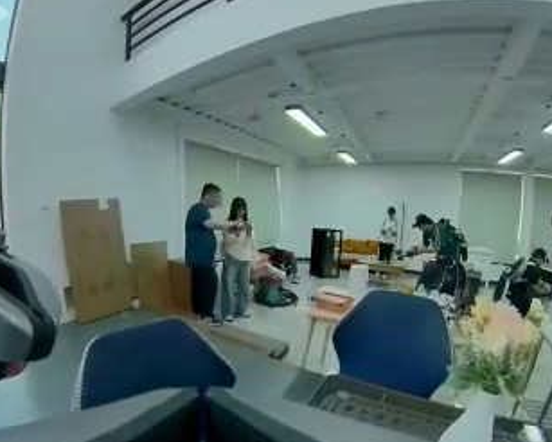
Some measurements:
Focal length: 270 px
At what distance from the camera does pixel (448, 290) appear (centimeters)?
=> Depth: 176.9 cm.
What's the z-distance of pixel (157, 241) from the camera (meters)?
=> Somewhere near 3.452 m.
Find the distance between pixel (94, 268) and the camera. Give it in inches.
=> Maybe 93.4 in.
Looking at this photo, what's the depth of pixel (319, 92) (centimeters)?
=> Pixel (319, 92) sits about 302.2 cm away.
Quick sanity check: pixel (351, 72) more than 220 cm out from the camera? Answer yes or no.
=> yes
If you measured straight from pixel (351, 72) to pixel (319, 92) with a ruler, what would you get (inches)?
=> Estimated: 16.4 in.
